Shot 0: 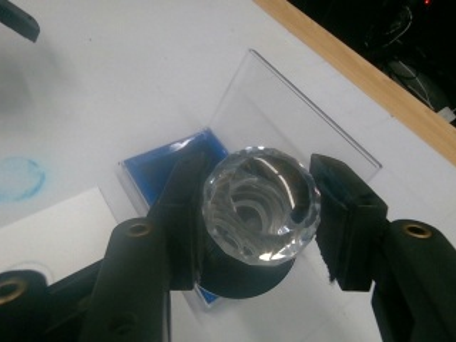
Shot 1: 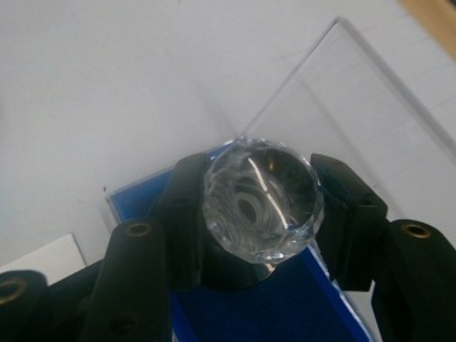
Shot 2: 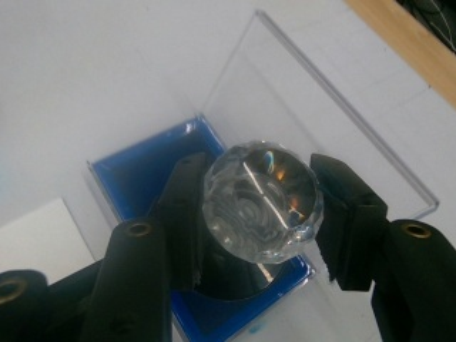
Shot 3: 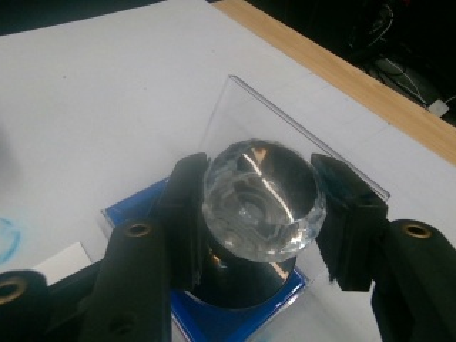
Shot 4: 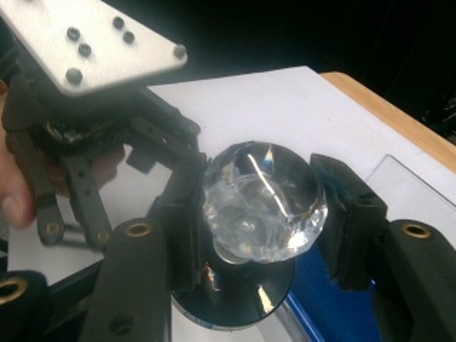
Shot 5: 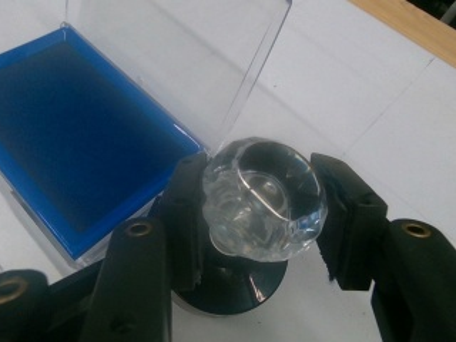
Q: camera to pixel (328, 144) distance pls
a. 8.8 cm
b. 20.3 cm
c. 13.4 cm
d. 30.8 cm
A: b
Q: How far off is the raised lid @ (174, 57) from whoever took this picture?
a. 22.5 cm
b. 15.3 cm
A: a
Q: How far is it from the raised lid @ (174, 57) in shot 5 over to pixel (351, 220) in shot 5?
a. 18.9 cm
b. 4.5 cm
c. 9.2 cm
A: a
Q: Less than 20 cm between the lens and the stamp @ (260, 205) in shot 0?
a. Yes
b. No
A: a
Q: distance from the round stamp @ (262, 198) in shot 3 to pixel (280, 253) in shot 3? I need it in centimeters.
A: 1.5 cm
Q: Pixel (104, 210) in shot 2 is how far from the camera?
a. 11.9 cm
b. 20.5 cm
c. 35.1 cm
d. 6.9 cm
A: b
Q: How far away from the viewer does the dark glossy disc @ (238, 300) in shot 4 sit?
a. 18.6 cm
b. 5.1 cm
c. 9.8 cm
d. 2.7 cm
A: c
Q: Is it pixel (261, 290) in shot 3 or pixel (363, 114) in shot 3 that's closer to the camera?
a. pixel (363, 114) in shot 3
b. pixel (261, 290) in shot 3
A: b
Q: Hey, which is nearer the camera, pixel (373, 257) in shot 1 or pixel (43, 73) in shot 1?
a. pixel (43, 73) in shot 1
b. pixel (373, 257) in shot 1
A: b
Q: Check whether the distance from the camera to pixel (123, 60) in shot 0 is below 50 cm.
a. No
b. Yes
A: b
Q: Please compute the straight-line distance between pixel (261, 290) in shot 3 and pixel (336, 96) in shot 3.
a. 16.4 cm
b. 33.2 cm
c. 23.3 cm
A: b
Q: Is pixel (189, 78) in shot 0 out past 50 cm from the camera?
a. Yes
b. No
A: b
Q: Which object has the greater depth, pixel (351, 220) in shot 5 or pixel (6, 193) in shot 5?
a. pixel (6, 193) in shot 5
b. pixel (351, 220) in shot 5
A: a
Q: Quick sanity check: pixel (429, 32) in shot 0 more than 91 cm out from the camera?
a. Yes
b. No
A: a
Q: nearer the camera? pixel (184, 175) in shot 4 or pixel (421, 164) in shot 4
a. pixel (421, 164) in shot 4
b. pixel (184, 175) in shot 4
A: b
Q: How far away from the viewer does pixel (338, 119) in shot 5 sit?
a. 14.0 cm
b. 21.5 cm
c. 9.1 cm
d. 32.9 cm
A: b
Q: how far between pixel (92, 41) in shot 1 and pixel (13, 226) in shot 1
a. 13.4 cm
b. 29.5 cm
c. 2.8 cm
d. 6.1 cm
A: a
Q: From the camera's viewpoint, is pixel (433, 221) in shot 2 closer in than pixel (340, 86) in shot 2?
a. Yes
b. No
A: a
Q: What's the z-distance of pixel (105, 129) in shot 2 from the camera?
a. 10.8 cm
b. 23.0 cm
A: b
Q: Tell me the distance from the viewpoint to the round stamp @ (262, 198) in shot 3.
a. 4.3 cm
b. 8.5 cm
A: b
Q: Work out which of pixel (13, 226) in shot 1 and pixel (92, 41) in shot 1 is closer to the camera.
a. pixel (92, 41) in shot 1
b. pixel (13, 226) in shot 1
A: b
